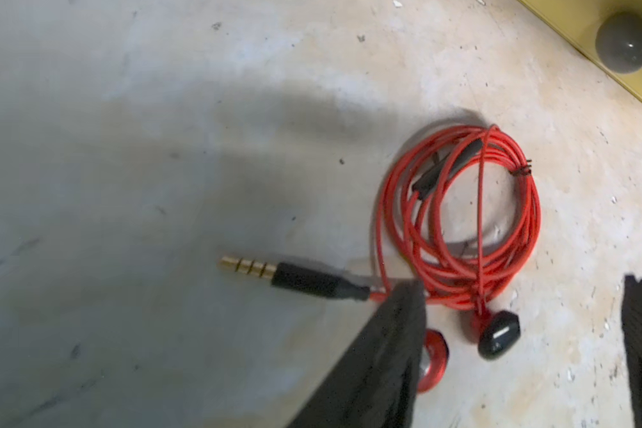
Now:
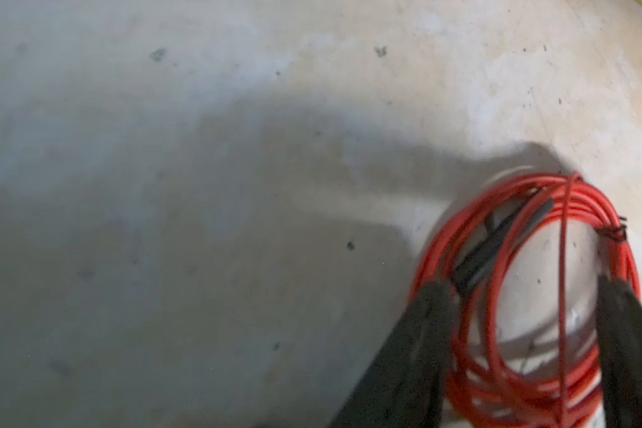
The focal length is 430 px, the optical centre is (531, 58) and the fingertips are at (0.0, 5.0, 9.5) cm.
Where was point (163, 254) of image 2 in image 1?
[222, 149]
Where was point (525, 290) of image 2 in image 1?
[461, 207]
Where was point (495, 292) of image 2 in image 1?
[439, 201]
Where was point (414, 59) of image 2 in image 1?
[383, 46]
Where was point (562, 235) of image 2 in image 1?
[486, 170]
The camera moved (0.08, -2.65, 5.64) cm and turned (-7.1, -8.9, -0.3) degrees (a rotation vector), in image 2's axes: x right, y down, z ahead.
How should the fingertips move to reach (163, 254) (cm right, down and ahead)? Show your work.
Same point in image 1: (222, 149)
Lens distortion: small
Without the rotation = (222, 149) rotated by (7.1, 8.9, 0.3) degrees = (318, 88)
Shift in y = 88 - 254 = -166 px
Pixels from centre = 88 - 58 = 30 px
Depth = (focal length * move down - pixels from centre * move ahead) / shift = (430 * (-2.65) - 30 * 5.64) / (-166) = (-1139.5 - 169.2) / (-166) = -1308.7 / (-166) = 7.9 cm
Right of the camera ~ -6.8 cm
Down from the camera ~ 3.4 cm
Offset = (right, down, depth) - fingertips = (-6.8, 3.4, 7.9) - (0.0, 5.0, 9.5) = (-6.8, -1.6, -1.6) cm
Would closing now pinch that exact spot? no
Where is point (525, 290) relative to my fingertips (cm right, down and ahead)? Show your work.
Same point in image 1: (461, 207)
Lens distortion: small
Without the rotation = (461, 207) rotated by (7.1, 8.9, 0.3) degrees = (529, 148)
Shift in y = 148 - 290 = -142 px
Pixels from centre = 148 - 58 = 90 px
Depth = (focal length * move down - pixels from centre * move ahead) / shift = (430 * (-2.65) - 90 * 5.64) / (-142) = (-1139.5 - 507.6) / (-142) = -1647.1 / (-142) = 11.6 cm
Right of the camera ~ -0.2 cm
Down from the camera ~ 5.9 cm
Offset = (right, down, depth) - fingertips = (-0.2, 5.9, 11.6) - (0.0, 5.0, 9.5) = (-0.2, 0.9, 2.1) cm
Would closing now pinch that exact spot? maybe
